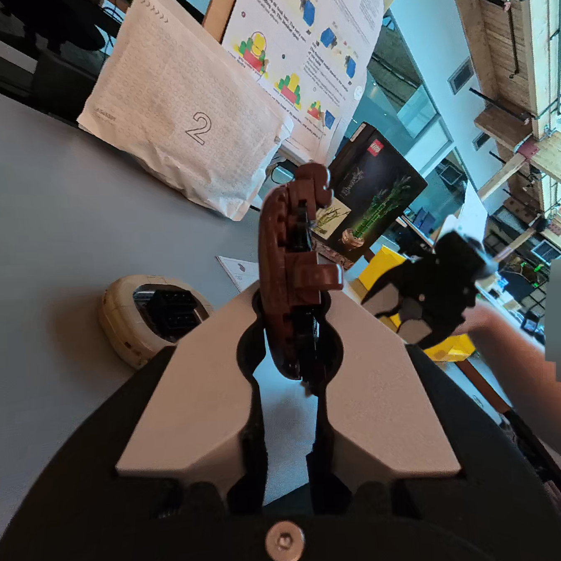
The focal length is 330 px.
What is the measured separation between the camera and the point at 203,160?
505 mm

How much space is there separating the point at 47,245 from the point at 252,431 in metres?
0.286

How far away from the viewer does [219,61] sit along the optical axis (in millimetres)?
498

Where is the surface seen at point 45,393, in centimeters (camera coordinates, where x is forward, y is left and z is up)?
(19.5, 13.5, -6.7)

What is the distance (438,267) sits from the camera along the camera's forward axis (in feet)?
1.140

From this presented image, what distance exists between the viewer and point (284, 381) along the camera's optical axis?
1.122 feet

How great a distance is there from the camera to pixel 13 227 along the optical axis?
0.902 feet

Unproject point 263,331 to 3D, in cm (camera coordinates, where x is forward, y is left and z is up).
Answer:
(11.0, 0.5, -1.8)

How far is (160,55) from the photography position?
1.521ft

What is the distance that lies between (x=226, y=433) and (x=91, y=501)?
0.026 m

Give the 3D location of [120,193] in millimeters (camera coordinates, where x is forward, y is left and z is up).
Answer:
(417, 188, 99)

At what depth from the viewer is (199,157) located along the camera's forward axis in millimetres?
501

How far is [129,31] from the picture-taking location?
17.79 inches

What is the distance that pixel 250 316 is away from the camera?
0.107m

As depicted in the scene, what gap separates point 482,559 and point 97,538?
2.35 inches
